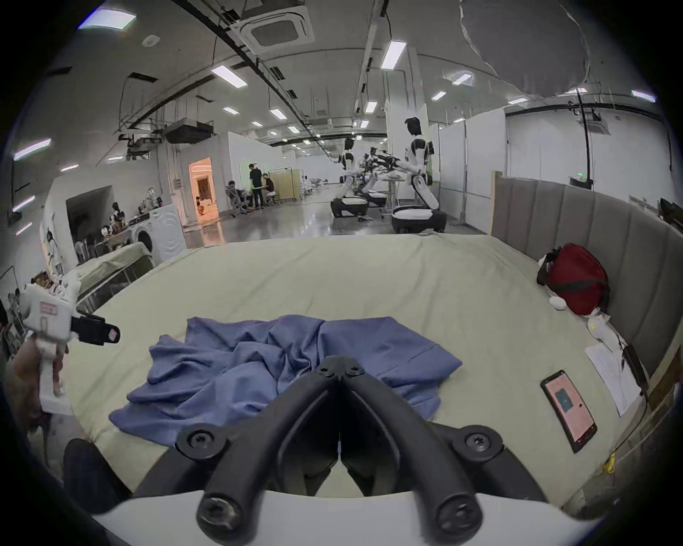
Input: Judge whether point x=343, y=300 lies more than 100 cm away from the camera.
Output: No.
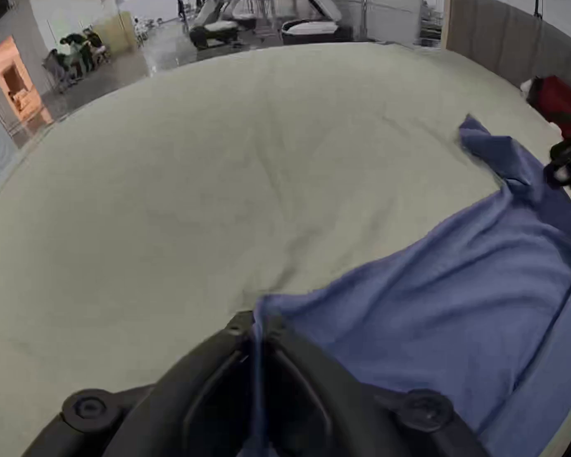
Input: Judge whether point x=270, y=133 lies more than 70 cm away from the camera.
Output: No.
